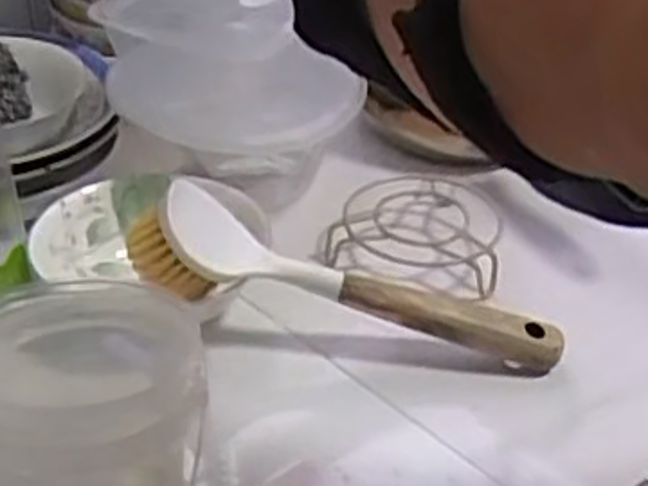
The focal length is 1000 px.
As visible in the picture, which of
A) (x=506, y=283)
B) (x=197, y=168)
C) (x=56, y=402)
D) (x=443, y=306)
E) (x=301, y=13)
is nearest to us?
(x=301, y=13)

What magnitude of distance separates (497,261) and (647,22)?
49.8 centimetres

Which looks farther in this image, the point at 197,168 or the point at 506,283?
the point at 197,168

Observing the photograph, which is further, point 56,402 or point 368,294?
point 368,294

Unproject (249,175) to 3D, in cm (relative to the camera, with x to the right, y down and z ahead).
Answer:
(-5.3, -4.7, 74.3)

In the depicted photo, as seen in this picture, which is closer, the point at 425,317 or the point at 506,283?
the point at 425,317

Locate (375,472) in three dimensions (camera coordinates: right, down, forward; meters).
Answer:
(0.027, 0.120, 0.513)

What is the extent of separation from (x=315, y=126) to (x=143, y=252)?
0.175m

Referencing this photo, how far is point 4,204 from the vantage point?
65.4 centimetres

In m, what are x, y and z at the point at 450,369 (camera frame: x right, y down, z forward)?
(0.076, 0.075, 0.590)

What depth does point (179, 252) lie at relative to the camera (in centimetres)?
55.5

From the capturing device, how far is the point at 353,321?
614mm

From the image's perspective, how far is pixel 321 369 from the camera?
584 mm

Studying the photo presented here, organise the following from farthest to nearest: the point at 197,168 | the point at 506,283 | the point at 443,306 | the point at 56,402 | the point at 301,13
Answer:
the point at 197,168 > the point at 506,283 > the point at 443,306 > the point at 56,402 > the point at 301,13

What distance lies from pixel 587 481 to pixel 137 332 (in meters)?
0.245

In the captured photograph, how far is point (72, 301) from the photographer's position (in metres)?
0.492

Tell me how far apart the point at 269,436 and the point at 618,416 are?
0.197m

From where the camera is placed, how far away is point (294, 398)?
0.560 metres

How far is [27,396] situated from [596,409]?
1.002 feet

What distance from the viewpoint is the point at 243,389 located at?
56.3cm

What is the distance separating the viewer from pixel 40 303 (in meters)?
0.487

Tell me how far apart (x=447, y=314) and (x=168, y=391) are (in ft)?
0.556

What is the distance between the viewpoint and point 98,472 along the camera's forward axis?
0.478m
